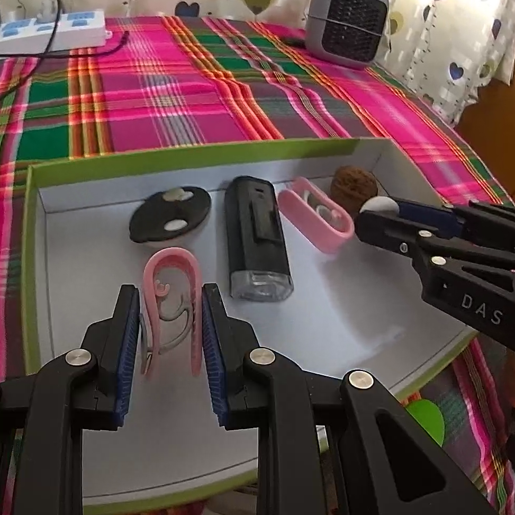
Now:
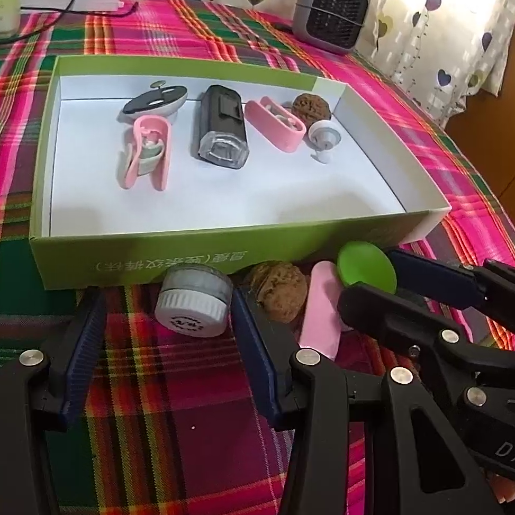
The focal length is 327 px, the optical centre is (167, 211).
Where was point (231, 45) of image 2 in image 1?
[244, 83]
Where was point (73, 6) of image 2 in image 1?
[53, 47]
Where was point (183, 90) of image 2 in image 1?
[205, 196]
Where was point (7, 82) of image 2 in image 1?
out of view
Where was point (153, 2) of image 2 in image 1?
[146, 26]
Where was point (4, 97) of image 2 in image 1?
out of view
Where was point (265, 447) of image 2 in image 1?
out of view
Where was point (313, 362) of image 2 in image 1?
on the gripper
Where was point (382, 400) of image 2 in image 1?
on the gripper
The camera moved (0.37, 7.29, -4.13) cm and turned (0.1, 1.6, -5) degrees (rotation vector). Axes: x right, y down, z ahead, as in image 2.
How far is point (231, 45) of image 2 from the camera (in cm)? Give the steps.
Match in image 1: (244, 83)
Lens distortion: too large to triangulate
Depth ~ 33.1 cm
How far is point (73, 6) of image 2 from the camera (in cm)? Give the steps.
Match in image 1: (53, 47)
Lens distortion: too large to triangulate
Depth ~ 35.3 cm
